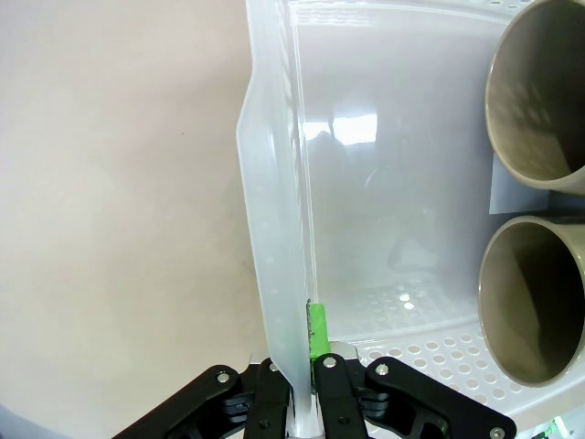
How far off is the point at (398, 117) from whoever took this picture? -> 154 millimeters, roughly.
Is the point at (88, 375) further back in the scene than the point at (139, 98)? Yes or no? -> yes
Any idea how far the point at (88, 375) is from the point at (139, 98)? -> Best guess: 233 millimeters.
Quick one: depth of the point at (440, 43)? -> That's 142 millimeters.
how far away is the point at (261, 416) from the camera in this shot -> 81 millimeters.
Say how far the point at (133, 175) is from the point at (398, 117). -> Close to 147 millimeters.
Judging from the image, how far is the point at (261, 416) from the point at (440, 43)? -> The distance is about 180 millimeters.
